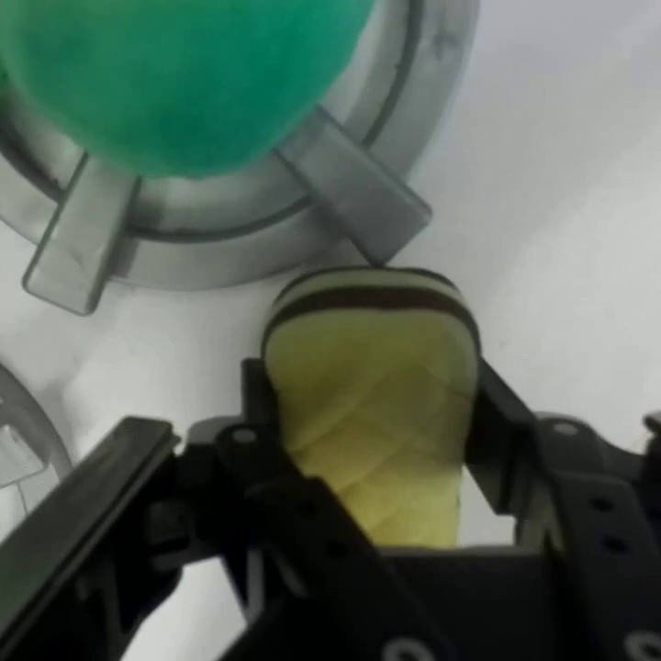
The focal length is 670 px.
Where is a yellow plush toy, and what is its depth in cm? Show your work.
Position in the image: (377, 431)
Endpoints: (276, 394), (472, 416)
Size in the image = √((472 − 276)² + (416 − 394)²) = 197 px
True size ≈ 4.3 cm
Distance from the camera = focal length × true size / size in the image = 670 × 4.3 / 197 = 14.6 cm
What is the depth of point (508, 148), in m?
0.16
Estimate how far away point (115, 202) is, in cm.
15.7
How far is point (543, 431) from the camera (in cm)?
13.2
